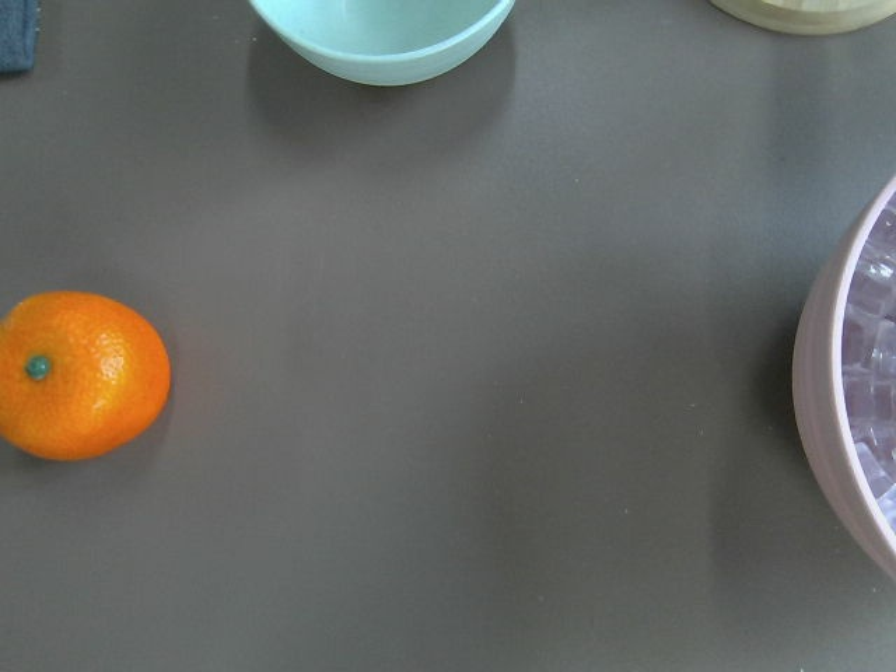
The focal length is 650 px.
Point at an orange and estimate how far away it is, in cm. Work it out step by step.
Location: (86, 370)
Opposite edges: (85, 293), (85, 458)
Size in the image = 458 − 293 = 165 px
Actual size ≈ 7.0 cm
Distance = focal length × actual size ÷ size in the image = 650 × 7.0 ÷ 165 = 27.6 cm
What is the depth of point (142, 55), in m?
0.339
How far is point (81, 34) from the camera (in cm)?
34.3
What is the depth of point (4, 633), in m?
0.294
